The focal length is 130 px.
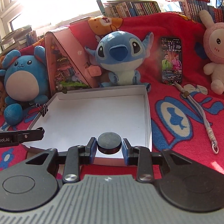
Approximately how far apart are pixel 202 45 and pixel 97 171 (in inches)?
19.99

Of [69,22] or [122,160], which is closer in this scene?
[122,160]

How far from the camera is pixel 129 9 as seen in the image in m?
0.362

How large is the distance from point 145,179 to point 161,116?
25.2 cm

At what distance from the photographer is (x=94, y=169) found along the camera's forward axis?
0.220m

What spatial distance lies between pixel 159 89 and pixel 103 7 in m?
0.359

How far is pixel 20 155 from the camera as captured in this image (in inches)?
10.28

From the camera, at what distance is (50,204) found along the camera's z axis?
1.43 inches

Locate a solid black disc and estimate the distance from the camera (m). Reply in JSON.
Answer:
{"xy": [108, 142], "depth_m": 0.129}

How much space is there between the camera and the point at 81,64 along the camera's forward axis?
14.63 inches

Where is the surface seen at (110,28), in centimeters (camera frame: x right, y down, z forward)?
(-0.2, -27.6, 35.9)

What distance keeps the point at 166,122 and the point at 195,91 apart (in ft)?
0.553

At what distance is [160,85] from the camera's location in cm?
39.3

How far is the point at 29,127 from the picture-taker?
28.8 cm

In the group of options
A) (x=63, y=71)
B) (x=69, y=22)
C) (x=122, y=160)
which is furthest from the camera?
(x=69, y=22)

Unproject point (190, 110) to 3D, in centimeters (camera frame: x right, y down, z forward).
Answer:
(20.1, -0.2, 28.4)

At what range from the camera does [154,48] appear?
376mm

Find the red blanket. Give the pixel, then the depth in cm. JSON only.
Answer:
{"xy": [187, 137], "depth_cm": 23.0}

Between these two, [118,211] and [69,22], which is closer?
[118,211]
